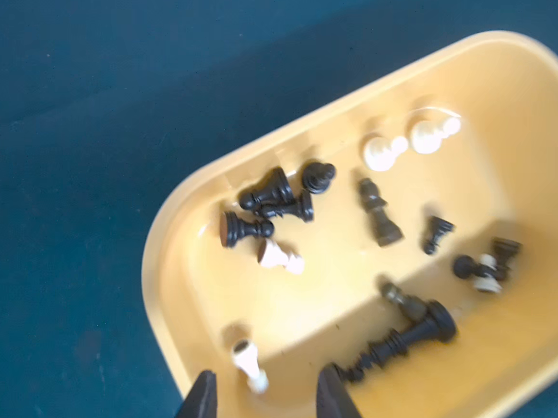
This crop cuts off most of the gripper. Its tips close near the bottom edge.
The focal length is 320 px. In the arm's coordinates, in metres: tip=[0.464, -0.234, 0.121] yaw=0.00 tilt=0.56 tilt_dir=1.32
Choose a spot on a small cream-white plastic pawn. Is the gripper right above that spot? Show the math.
Small cream-white plastic pawn: pixel (380, 149)
Going straight down, the gripper lands at: (240, 312)
Error right in the picture ≈ 0.091 m
Error up in the picture ≈ 0.096 m
Picture right, in the arm's axes = (cos(yaw), sin(yaw)) = (cos(0.00), sin(0.00)) = (1.000, 0.000)
Picture up, in the arm's axes = (-sin(yaw), cos(yaw)) = (0.000, 1.000)
Move = error right × picture right + error up × picture up = 0.091 × (1.000, 0.000) + 0.096 × (0.000, 1.000) = (0.091, 0.096) m
Goal = tip + move = (0.464, -0.234) + (0.091, 0.096) = (0.555, -0.138) m
Distance to move = √(0.091² + 0.096²) = 0.132 m
Lined up (within 0.02 m)? 0.132 ≥ 0.02, so no
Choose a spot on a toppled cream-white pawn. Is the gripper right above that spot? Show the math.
Toppled cream-white pawn: pixel (271, 257)
Going straight down, the gripper lands at: (240, 312)
Error right in the picture ≈ 0.018 m
Error up in the picture ≈ 0.032 m
Picture right, in the arm's axes = (cos(yaw), sin(yaw)) = (cos(0.00), sin(0.00)) = (1.000, 0.000)
Picture up, in the arm's axes = (-sin(yaw), cos(yaw)) = (0.000, 1.000)
Move = error right × picture right + error up × picture up = 0.018 × (1.000, 0.000) + 0.032 × (0.000, 1.000) = (0.018, 0.032) m
Goal = tip + move = (0.464, -0.234) + (0.018, 0.032) = (0.482, -0.202) m
Distance to move = √(0.018² + 0.032²) = 0.037 m
Lined up (within 0.02 m)? 0.037 ≥ 0.02, so no
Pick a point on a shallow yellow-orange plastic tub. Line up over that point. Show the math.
Shallow yellow-orange plastic tub: pixel (521, 179)
Going straight down, the gripper lands at: (240, 312)
Error right in the picture ≈ 0.179 m
Error up in the picture ≈ 0.077 m
Picture right, in the arm's axes = (cos(yaw), sin(yaw)) = (cos(0.00), sin(0.00)) = (1.000, 0.000)
Picture up, in the arm's axes = (-sin(yaw), cos(yaw)) = (0.000, 1.000)
Move = error right × picture right + error up × picture up = 0.179 × (1.000, 0.000) + 0.077 × (0.000, 1.000) = (0.179, 0.077) m
Goal = tip + move = (0.464, -0.234) + (0.179, 0.077) = (0.643, -0.157) m
Distance to move = √(0.179² + 0.077²) = 0.195 m
Already lined up (within 0.02 m)? 0.195 ≥ 0.02, so no
